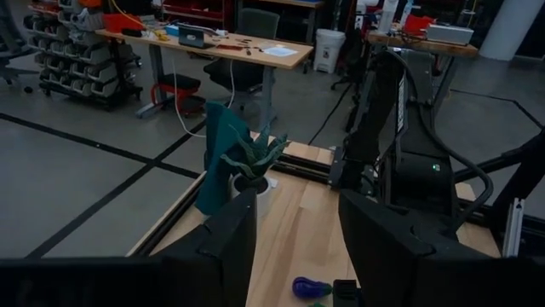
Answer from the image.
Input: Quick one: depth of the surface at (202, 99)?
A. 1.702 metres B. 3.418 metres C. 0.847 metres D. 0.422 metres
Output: B
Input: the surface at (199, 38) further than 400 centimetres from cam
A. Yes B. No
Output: B
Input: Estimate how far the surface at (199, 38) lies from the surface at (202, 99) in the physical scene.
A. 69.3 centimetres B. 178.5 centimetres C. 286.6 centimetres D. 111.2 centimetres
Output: D
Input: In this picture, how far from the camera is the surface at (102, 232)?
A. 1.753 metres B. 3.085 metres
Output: A
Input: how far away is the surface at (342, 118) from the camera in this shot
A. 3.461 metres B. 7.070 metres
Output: A
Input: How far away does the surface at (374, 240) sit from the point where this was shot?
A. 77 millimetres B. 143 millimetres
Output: A
